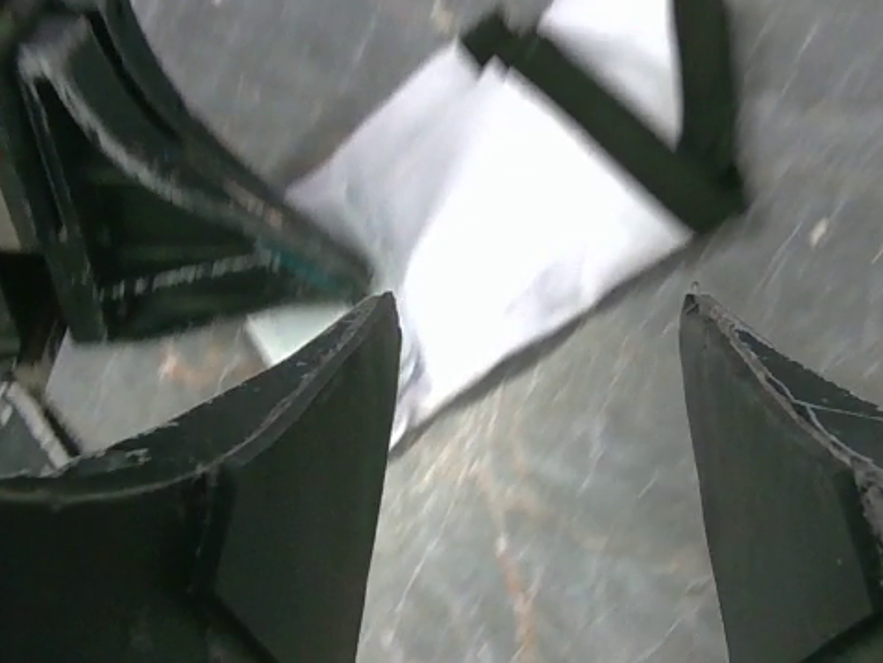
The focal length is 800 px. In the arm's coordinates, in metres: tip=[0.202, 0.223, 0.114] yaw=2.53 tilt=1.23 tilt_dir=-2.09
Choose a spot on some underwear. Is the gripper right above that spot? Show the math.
Underwear: pixel (545, 184)
Going straight down, the gripper lands at: (630, 387)
Offset right in the image ~ -0.022 m
Offset up in the image ~ 0.061 m
Image right, in the arm's axes = (cos(yaw), sin(yaw)) = (cos(2.53), sin(2.53)) = (-0.819, 0.574)
Image up, in the arm's axes = (-sin(yaw), cos(yaw)) = (-0.574, -0.819)
Move = offset right * image right + offset up * image up = -0.022 * (-0.819, 0.574) + 0.061 * (-0.574, -0.819) = (-0.017, -0.063) m
New position = tip + move = (0.202, 0.223) + (-0.017, -0.063) = (0.185, 0.160) m
Distance to move = sqrt((-0.017)**2 + (-0.063)**2) = 0.065 m
Lined up (within 0.02 m)? 0.065 >= 0.02, so no
